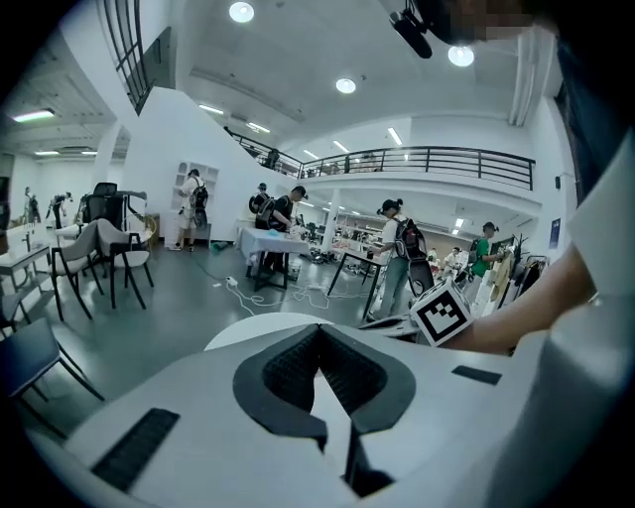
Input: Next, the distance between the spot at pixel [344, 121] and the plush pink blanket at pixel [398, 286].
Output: Not found.
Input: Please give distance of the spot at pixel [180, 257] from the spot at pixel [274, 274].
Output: Approximately 1.81 meters.
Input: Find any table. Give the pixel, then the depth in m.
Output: [243, 333], 0.40 meters
